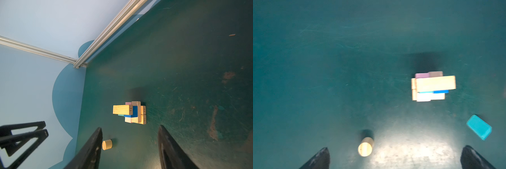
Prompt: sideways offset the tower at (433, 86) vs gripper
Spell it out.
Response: Right by eight centimetres

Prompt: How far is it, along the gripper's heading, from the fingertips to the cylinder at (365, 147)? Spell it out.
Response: Fourteen centimetres

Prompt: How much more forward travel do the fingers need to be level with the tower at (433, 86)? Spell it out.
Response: Fifteen centimetres

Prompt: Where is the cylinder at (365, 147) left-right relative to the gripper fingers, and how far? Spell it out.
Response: Left by seven centimetres

